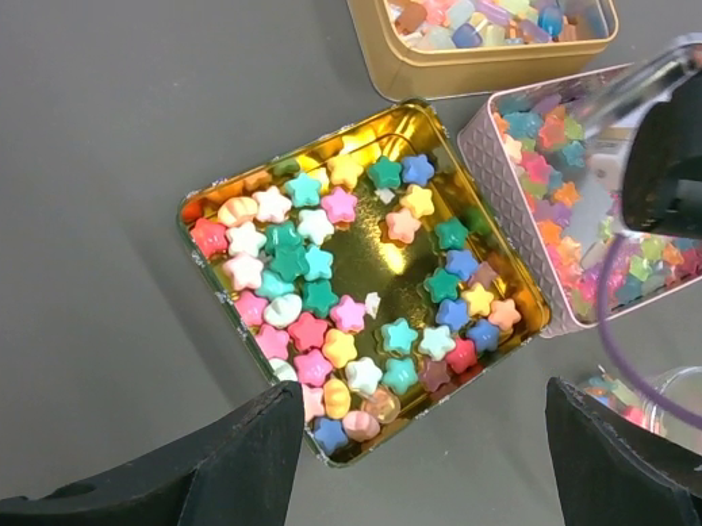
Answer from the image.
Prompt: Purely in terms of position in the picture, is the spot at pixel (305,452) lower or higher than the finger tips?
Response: In the picture, the spot at pixel (305,452) appears lower than the finger tips.

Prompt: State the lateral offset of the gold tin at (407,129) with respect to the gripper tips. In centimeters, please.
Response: I'd say 1.1 cm left.

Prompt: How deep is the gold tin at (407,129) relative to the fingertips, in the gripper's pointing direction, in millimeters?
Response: 250 mm or so.

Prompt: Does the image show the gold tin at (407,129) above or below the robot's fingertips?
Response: In the image, the gold tin at (407,129) is above the robot's fingertips.

